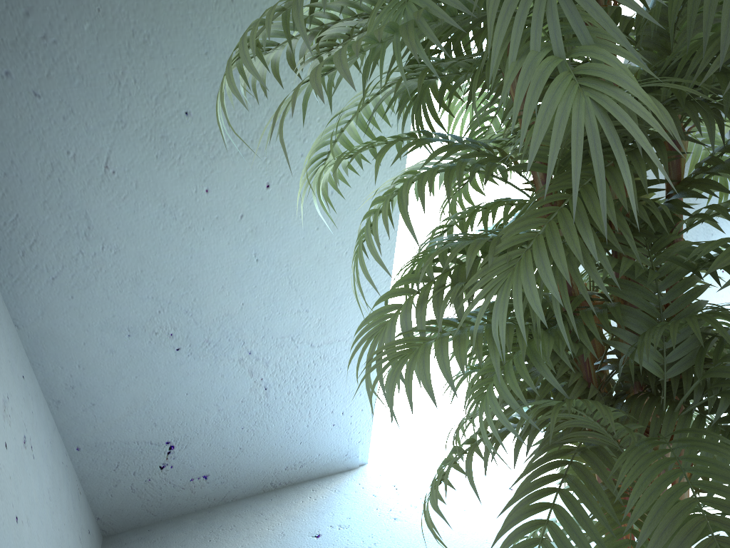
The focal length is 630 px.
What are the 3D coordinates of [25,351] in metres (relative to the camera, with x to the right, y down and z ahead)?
(-0.96, 0.22, 1.79)

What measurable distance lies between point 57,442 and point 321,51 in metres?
1.60

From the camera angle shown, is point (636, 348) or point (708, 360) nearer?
point (636, 348)

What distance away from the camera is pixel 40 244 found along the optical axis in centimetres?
159

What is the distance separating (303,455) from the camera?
8.58ft

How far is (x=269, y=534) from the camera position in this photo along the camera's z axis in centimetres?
234

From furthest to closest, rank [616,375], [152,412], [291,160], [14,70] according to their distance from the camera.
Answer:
[616,375] > [152,412] > [291,160] > [14,70]

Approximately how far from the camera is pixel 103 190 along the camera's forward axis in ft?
5.11

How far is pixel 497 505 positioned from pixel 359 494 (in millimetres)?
562

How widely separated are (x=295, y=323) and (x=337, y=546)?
0.79m

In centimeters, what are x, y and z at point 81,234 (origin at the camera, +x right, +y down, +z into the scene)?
(-72, -10, 162)

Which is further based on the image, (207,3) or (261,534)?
(261,534)

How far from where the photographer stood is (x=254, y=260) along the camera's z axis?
186cm

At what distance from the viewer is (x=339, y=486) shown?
2.65 metres

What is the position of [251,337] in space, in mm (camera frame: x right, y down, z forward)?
(-372, 209, 2067)

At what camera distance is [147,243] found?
5.58 ft

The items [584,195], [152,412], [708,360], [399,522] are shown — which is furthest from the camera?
[399,522]

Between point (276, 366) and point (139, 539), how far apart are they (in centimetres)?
94

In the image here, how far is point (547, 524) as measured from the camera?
0.83 meters

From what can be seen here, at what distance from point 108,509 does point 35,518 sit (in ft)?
2.86

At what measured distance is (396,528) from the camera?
2.24 metres

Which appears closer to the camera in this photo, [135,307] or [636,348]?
[636,348]

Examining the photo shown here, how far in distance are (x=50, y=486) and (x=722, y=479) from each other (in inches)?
68.9
